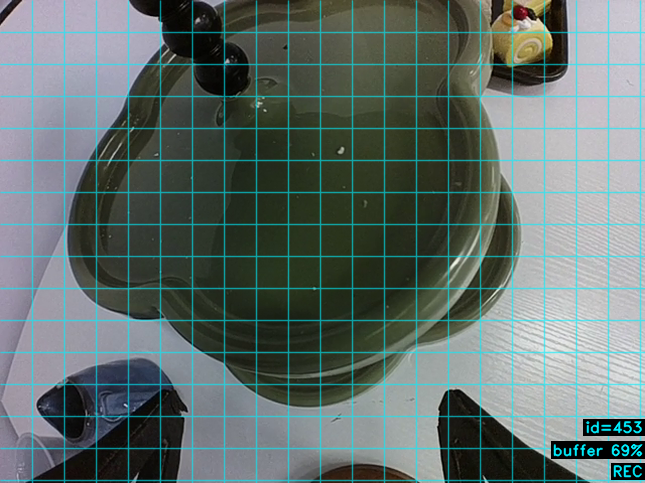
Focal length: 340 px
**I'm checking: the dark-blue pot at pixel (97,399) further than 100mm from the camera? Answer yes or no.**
yes

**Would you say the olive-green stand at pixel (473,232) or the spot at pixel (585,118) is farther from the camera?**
the spot at pixel (585,118)

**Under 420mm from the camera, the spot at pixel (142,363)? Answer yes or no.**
yes

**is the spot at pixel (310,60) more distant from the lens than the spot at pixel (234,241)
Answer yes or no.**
yes

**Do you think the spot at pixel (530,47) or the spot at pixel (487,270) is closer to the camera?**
the spot at pixel (487,270)

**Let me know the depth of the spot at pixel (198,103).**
approx. 175mm

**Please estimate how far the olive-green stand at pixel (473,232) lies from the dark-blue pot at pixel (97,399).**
approx. 255mm

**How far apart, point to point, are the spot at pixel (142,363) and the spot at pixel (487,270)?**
approx. 288mm

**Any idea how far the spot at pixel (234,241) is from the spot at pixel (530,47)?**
approx. 313mm

